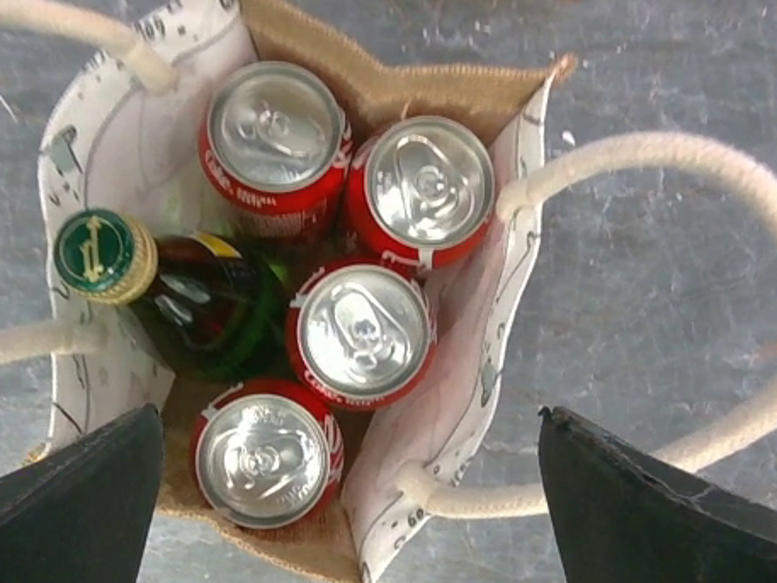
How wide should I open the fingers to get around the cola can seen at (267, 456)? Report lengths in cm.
Around 6.0 centimeters across.
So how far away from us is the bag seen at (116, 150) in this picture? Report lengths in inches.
Roughly 10.6 inches.
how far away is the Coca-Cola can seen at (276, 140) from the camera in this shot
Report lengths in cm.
Roughly 26.5 centimeters from the viewpoint.
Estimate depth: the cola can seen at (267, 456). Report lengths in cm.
It's about 26.7 centimeters away.
